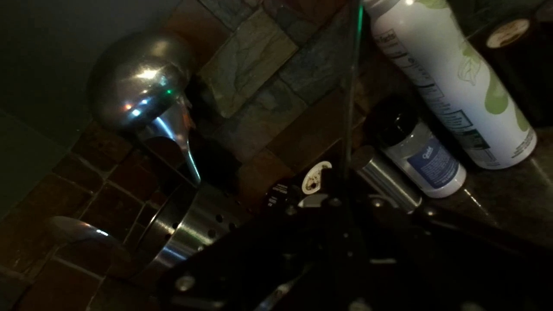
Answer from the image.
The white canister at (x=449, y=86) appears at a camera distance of 23.6 centimetres.
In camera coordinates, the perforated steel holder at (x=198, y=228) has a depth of 27.2 centimetres.
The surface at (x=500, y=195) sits 26.7 centimetres from the camera.
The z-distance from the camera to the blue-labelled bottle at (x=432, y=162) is 28.2 centimetres.
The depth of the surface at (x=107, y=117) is 22.9 centimetres.
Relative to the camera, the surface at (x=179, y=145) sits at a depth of 30.5 centimetres.
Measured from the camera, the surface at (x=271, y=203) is 33.4 centimetres away.
